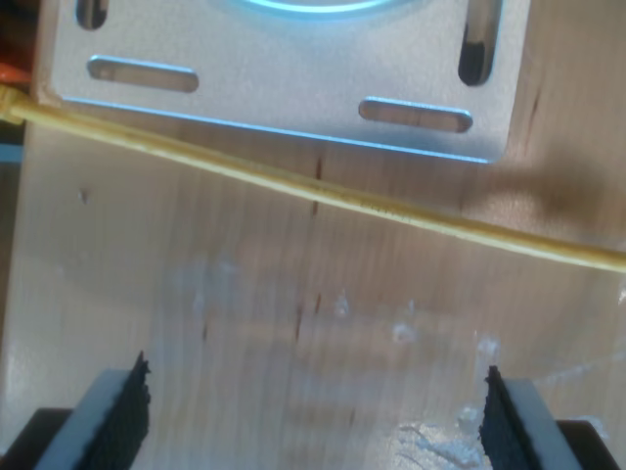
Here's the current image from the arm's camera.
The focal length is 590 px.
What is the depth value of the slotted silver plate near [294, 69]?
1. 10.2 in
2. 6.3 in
2

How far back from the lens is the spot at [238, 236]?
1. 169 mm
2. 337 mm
1

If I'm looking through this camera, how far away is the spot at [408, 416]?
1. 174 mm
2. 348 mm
1

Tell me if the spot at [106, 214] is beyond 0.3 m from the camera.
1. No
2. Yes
1

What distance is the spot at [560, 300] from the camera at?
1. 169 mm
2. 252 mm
1

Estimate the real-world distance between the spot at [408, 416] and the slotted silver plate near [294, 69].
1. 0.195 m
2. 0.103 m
2

